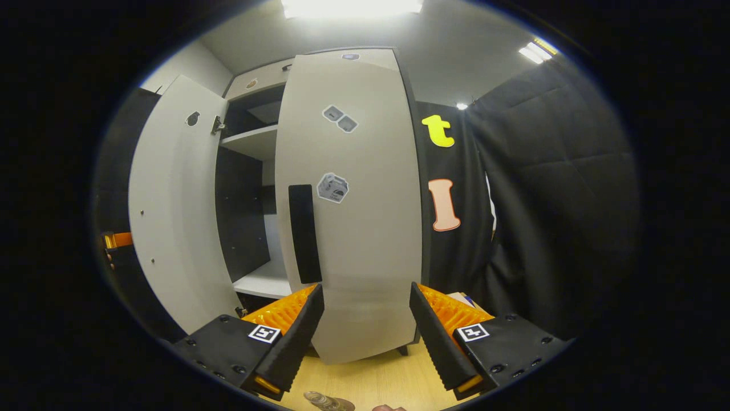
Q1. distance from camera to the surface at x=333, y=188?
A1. around 0.283 meters

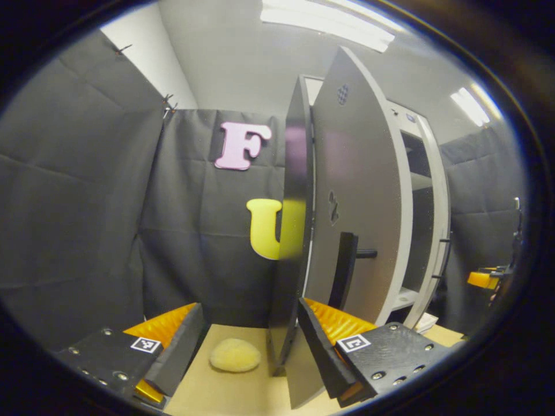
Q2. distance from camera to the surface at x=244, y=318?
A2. around 0.806 meters

